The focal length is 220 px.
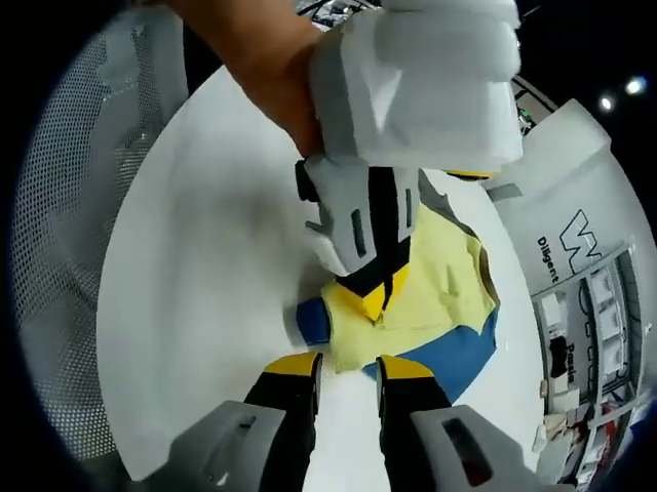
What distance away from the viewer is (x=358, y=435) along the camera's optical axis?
0.402 feet

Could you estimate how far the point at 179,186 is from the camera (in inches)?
5.13

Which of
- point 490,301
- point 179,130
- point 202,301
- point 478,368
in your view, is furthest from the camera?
point 490,301

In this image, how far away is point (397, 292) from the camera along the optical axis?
0.170m

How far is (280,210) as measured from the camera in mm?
176

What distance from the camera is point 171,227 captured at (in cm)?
11.7

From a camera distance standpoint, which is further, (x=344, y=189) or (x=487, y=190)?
(x=487, y=190)

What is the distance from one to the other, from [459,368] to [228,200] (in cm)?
29.4

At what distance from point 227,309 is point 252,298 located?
1.8 cm

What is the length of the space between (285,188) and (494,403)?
0.445m

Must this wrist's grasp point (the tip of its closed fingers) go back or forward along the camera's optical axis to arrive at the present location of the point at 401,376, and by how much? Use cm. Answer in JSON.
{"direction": "back", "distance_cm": 4.8}

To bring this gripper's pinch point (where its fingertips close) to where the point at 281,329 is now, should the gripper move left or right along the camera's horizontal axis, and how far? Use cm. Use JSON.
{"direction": "left", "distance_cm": 5.0}

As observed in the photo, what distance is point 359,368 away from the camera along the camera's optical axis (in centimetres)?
14.4

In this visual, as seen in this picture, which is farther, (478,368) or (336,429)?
(478,368)

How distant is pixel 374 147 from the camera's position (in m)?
0.060

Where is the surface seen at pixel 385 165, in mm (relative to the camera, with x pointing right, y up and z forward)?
(15, 31, 69)

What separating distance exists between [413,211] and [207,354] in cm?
16.4

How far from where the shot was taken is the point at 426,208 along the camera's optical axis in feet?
1.053

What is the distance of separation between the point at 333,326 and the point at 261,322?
48 millimetres

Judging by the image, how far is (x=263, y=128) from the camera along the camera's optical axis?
8.33 inches

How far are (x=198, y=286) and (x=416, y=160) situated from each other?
13.5cm

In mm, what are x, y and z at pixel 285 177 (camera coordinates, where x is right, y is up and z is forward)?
(-53, 76, 196)

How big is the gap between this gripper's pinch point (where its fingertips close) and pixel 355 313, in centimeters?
3.3

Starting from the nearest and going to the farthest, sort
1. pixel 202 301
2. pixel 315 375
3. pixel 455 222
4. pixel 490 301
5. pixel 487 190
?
1. pixel 315 375
2. pixel 202 301
3. pixel 490 301
4. pixel 455 222
5. pixel 487 190

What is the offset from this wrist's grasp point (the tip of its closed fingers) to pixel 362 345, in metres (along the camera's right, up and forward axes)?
(0.005, -0.012, 0.025)

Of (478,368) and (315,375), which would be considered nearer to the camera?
(315,375)

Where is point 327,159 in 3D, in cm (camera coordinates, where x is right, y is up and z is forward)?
(-0.5, 3.8, 7.9)
